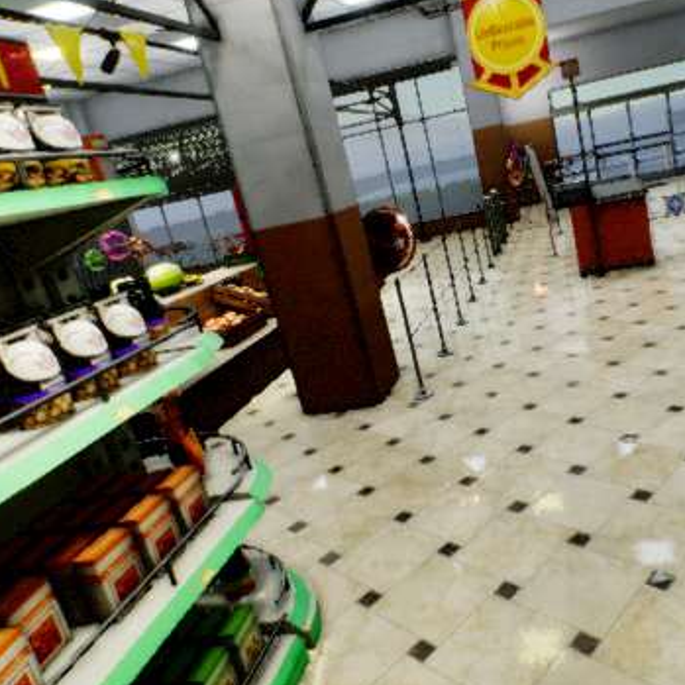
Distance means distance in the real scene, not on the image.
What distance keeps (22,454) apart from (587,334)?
4794 millimetres

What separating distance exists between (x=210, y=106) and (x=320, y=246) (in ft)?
41.0

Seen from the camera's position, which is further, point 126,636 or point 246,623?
point 246,623

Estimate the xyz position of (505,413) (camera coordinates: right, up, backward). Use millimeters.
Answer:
(1165, -494, -4305)

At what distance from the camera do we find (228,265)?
896 cm

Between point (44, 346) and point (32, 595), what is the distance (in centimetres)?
65

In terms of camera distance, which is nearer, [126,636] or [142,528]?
[126,636]

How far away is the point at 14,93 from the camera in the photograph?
2.41m

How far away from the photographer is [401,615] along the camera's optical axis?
106 inches

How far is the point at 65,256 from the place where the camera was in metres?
2.47

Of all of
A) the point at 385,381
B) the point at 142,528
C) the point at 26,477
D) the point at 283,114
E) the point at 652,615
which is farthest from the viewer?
the point at 385,381

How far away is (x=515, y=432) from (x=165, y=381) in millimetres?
2579

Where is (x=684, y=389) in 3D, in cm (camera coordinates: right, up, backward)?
(227, -31, -385)

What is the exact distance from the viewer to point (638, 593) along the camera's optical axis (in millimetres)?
2355

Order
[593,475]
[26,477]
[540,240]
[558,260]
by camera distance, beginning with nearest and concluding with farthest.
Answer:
1. [26,477]
2. [593,475]
3. [558,260]
4. [540,240]

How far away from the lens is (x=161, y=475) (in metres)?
2.33

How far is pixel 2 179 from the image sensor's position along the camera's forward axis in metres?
1.82

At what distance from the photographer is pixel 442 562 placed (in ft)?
9.67

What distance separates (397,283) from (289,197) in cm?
102

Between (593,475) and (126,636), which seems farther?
(593,475)

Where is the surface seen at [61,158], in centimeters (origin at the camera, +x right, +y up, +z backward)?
(-74, 51, -185)

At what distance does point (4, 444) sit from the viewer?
1.75 m

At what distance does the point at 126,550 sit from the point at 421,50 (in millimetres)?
14001
